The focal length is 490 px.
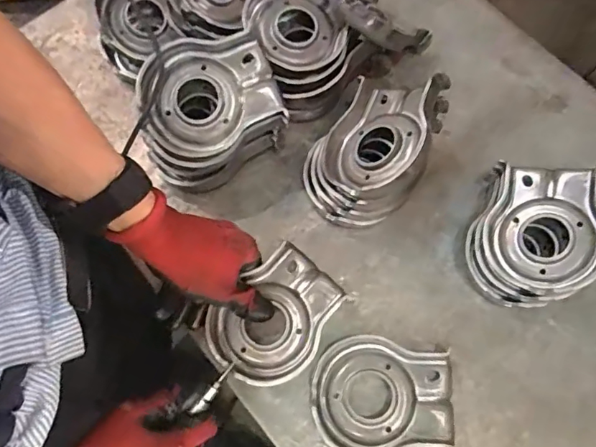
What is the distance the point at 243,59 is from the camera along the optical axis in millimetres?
481

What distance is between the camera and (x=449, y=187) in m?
0.53

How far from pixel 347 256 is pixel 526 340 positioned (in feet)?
0.62

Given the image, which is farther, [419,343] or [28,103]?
[419,343]

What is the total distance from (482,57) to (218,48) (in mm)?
319

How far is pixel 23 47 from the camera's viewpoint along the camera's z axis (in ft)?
0.97

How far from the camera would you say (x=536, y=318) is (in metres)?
0.47

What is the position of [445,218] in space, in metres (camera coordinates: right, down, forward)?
(0.155, -0.005, 0.510)

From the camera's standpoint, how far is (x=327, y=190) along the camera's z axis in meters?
0.47

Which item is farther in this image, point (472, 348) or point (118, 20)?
point (118, 20)

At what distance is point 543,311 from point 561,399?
81 mm

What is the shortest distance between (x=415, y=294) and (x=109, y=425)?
11.56 inches

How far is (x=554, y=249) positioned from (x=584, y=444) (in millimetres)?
176

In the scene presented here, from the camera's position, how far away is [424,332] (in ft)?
1.51

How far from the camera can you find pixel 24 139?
30.8 cm

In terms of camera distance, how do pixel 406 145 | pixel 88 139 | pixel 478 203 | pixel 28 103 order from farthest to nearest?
pixel 478 203, pixel 406 145, pixel 88 139, pixel 28 103

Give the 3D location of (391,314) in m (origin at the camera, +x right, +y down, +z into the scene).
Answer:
(0.091, 0.088, 0.469)

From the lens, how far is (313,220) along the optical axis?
50.4 centimetres

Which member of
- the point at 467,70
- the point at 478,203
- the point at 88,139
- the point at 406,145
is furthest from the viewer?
the point at 467,70

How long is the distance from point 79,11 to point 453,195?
502mm

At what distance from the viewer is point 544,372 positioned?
44.9 centimetres

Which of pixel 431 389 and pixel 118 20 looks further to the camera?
pixel 118 20

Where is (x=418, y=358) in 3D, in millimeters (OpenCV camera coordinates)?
(110, 122, 437)
